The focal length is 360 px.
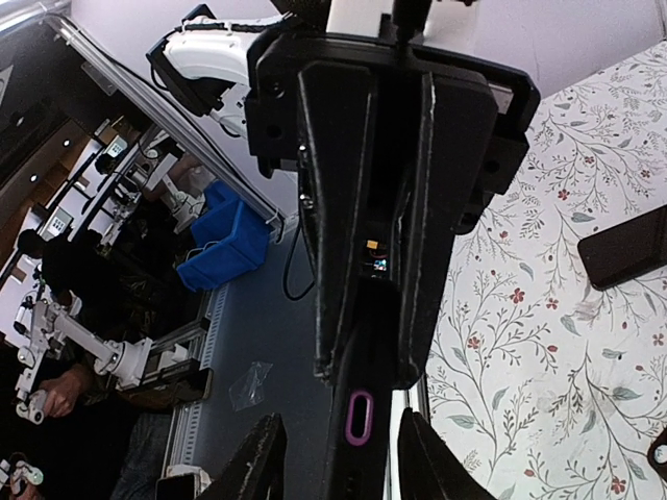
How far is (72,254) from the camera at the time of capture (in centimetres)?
225.8

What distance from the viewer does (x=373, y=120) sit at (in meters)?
0.084

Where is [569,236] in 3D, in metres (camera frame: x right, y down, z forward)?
(0.291, -0.014, 0.376)

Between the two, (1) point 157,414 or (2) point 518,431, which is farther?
(1) point 157,414

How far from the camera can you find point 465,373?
1.217 ft

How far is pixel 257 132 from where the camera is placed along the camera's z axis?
129 millimetres

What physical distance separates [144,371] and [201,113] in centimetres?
76.9

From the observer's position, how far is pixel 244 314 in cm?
72.8

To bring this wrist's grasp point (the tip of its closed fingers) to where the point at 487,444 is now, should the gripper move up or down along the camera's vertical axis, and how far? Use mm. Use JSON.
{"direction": "down", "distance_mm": 150}

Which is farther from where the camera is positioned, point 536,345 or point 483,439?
point 536,345

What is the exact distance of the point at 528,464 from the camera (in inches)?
10.44

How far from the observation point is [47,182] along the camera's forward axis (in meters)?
3.714

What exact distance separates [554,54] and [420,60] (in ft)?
2.198

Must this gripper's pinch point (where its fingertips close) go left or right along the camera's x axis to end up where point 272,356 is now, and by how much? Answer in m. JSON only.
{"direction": "left", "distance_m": 0.110}

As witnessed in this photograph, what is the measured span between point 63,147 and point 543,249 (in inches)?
224.73

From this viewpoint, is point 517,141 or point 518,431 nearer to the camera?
point 517,141

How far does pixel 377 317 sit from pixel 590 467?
0.327 meters

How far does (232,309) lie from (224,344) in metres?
0.086

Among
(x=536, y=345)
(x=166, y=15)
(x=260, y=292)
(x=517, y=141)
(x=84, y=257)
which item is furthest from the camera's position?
(x=84, y=257)

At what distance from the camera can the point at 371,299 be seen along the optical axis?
0.262 feet

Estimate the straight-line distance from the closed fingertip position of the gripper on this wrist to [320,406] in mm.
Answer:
411

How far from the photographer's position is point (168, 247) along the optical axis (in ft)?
11.516

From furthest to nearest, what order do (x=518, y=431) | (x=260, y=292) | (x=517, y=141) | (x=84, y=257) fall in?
(x=84, y=257), (x=260, y=292), (x=518, y=431), (x=517, y=141)

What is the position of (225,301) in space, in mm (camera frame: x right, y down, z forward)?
(-260, 127, 813)

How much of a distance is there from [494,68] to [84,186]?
4141 millimetres

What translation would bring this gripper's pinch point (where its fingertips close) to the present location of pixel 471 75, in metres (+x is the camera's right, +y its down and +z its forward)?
(0.040, -0.105, 0.001)

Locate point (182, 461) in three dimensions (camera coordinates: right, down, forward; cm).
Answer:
(-29.8, 41.9, 56.7)
